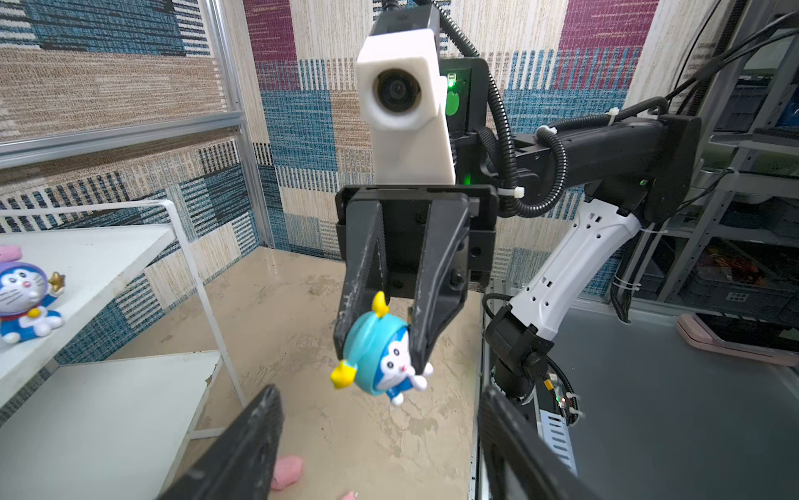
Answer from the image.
Vertical offset of the teal-hooded figurine seen at x=380, y=354 w.r.t. gripper axis, tool frame. In cm, please.

up: 1.0 centimetres

For this image, determine the depth of the teal-hooded figurine seen at x=380, y=354. In cm, please.

about 9.9 centimetres

